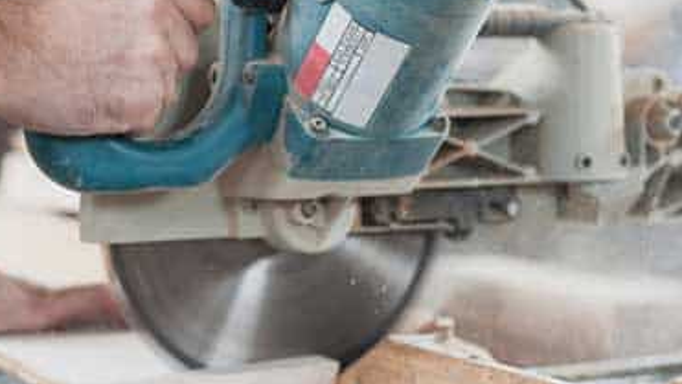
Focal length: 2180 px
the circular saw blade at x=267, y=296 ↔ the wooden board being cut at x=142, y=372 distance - 11 centimetres
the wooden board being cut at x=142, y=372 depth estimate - 167 centimetres
